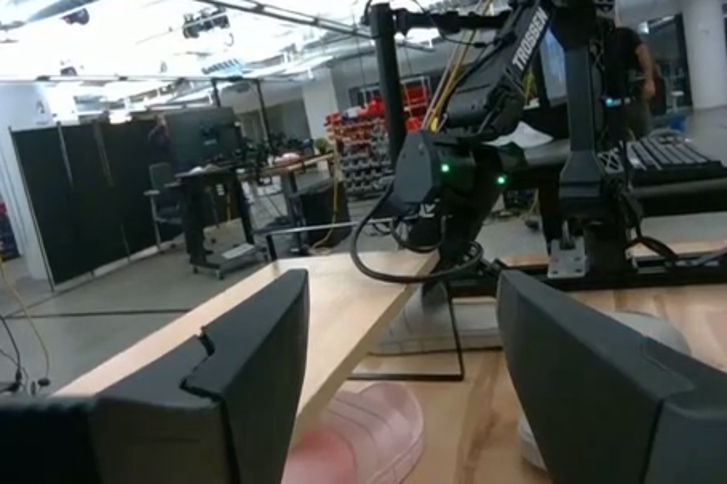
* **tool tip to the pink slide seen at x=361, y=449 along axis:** 22.1 cm
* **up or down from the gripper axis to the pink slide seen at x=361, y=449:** down
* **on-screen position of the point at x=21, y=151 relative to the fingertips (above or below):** above
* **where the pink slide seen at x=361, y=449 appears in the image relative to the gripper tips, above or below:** below
